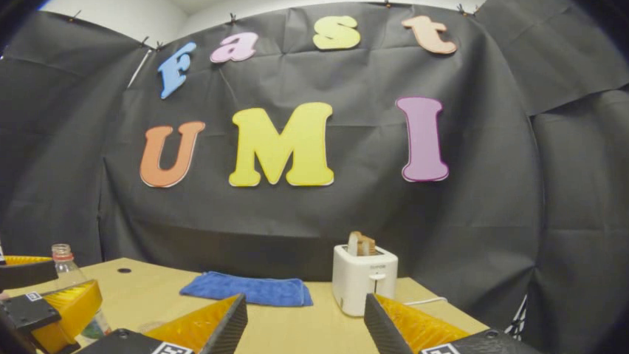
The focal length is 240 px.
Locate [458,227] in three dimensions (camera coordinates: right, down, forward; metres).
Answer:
(0.450, 0.169, 0.620)

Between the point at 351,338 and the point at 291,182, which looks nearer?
the point at 351,338

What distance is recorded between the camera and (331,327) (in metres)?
0.410

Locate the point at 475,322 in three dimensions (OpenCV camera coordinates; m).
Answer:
(0.353, 0.346, 0.322)

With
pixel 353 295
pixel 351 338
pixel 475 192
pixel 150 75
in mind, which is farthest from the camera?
pixel 150 75

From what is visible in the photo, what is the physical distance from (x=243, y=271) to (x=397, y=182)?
23.58 inches

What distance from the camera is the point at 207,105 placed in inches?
33.57

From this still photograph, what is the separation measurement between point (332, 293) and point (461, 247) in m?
0.439

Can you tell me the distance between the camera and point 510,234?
0.531 metres

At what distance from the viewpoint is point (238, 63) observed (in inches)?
33.94

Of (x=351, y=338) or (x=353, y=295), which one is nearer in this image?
(x=351, y=338)

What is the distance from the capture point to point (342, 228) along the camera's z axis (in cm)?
69.2

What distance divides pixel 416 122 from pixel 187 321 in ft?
2.391

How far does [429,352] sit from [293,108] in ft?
2.652

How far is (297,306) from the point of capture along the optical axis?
51.8 centimetres

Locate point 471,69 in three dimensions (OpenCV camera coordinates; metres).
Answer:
(0.565, -0.454, 0.628)

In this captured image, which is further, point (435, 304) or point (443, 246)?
point (443, 246)

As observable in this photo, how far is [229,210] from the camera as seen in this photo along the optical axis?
2.444ft

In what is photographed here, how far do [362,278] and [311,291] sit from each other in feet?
0.807

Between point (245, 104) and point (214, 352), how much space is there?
34.39 inches

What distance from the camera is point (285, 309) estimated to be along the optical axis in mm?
499

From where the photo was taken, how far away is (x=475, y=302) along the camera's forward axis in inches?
21.13

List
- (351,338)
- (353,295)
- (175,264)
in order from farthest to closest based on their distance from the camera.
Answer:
(175,264)
(353,295)
(351,338)
